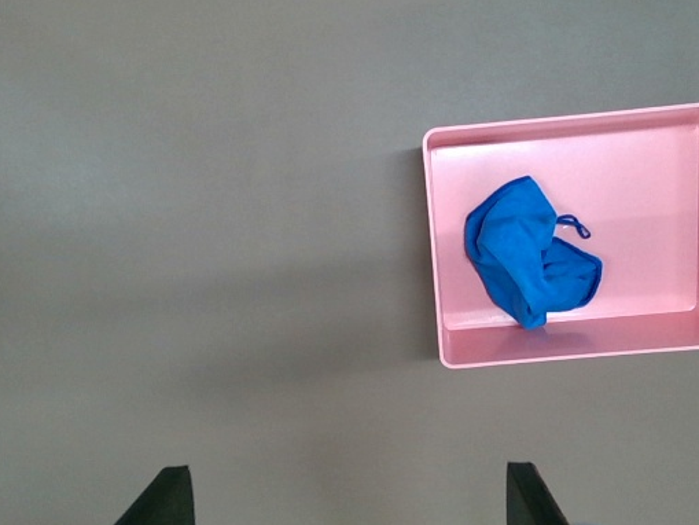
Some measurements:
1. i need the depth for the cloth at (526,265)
21.3 inches.
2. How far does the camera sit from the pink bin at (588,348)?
21.1 inches.
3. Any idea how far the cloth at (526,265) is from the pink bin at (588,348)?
4.2 inches.
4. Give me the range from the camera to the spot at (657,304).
23.7 inches.
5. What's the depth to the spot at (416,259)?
24.5 inches.
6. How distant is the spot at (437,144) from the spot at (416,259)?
5.2 inches.
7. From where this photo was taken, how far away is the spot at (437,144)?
22.9 inches.
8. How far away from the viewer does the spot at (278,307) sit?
25.7 inches.
